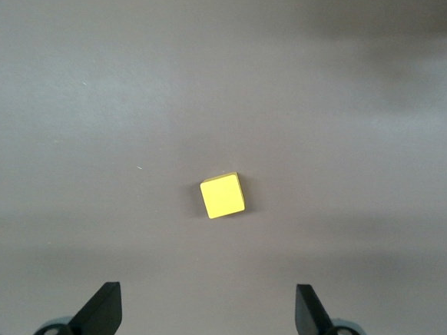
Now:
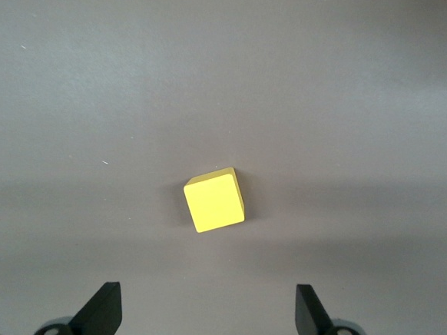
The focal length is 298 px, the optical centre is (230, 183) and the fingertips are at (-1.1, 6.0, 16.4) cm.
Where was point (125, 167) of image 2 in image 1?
[154, 172]
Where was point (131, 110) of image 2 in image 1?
[161, 129]
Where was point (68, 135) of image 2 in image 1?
[113, 147]
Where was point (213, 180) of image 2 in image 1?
[222, 180]
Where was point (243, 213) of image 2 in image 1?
[243, 204]
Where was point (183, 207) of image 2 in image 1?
[198, 201]
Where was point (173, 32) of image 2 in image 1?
[194, 73]
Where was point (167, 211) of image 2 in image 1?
[185, 205]
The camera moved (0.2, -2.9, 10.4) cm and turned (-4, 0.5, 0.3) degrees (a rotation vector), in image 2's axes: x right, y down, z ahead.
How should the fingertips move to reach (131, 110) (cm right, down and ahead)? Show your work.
Same point in image 1: (161, 129)
Lens distortion: small
Without the rotation = (161, 129) rotated by (4, -0.5, -0.3) degrees = (157, 107)
Shift in x = 157 - 131 = 26 px
Pixels from centre = 157 - 230 = -73 px
Depth = (focal length × move right - pixels from centre × move ahead) / shift = (298 × 0.2 - (-73) × 10.4) / 26 = (59.6 - (-759.2)) / 26 = 818.8 / 26 = 31.5 cm
Right of the camera = (x - centre x) × depth / focal length = (131 - 230) × 31.5 / 298 = -10.5 cm
Down from the camera = (y - centre y) × depth / focal length = (110 - 183) × 31.5 / 298 = -7.7 cm
Offset = (right, down, depth) - fingertips = (-10.5, -7.7, 31.5) - (-1.1, 6.0, 16.4) = (-9.4, -13.7, 15.1) cm
If I closed now, would that point be between the fingertips? no
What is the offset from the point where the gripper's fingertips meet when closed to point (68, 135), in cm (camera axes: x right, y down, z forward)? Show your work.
Same point in image 1: (113, 147)
Lens distortion: small
Without the rotation = (113, 147) rotated by (4, -0.5, -0.3) degrees = (108, 126)
Shift in x = 108 - 68 = 40 px
Pixels from centre = 108 - 230 = -122 px
Depth = (focal length × move right - pixels from centre × move ahead) / shift = (298 × 0.2 - (-122) × 10.4) / 40 = (59.6 - (-1268.8)) / 40 = 1328.4 / 40 = 33.2 cm
Right of the camera ≈ -18.2 cm
Down from the camera ≈ -5.4 cm
Offset = (right, down, depth) - fingertips = (-18.2, -5.4, 33.2) - (-1.1, 6.0, 16.4) = (-17.1, -11.4, 16.8) cm
If I closed now, would that point be between the fingertips? no
